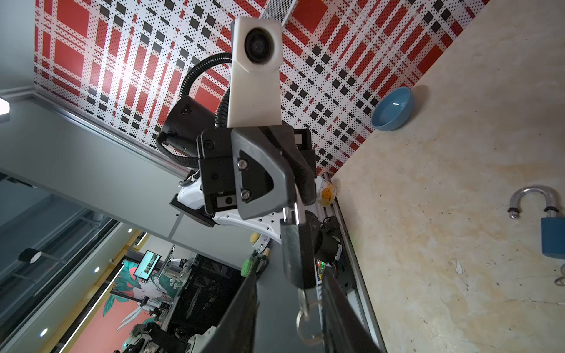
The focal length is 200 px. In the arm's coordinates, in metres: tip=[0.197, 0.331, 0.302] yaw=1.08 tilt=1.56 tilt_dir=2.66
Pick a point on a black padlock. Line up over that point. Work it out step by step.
Black padlock: pixel (298, 254)
Spot straight below the gripper: (289, 288)
Gap right in the picture ≈ 0.015 m
Gap up in the picture ≈ 0.006 m
Picture right, in the arm's axes = (cos(yaw), sin(yaw)) = (cos(1.08), sin(1.08)) = (0.471, 0.882)
Picture up, in the arm's axes = (-sin(yaw), cos(yaw)) = (-0.882, 0.471)
Move = gap right × picture right + gap up × picture up = 0.015 × (0.471, 0.882) + 0.006 × (-0.882, 0.471) = (0.002, 0.016) m
Target = tip + move = (0.197, 0.331) + (0.002, 0.016) = (0.199, 0.347) m
Length of the move = √(0.002² + 0.016²) = 0.016 m
Lined up already (within 0.02 m)? 0.016 < 0.02, so yes
